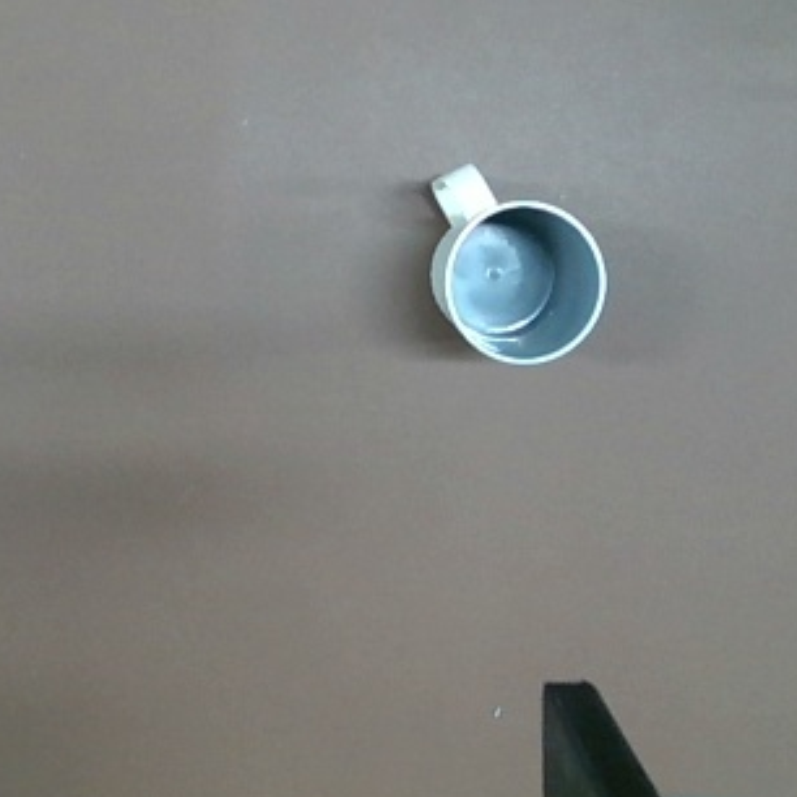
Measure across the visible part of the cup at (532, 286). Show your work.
Real span: about 9.1 cm
Endpoints: (441, 241), (597, 319)
Apparent span = sqrt((597 - 441)^2 + (319 - 241)^2) = 174 px
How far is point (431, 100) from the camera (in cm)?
59.3
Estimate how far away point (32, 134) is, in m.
0.60
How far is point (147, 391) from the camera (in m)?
0.61
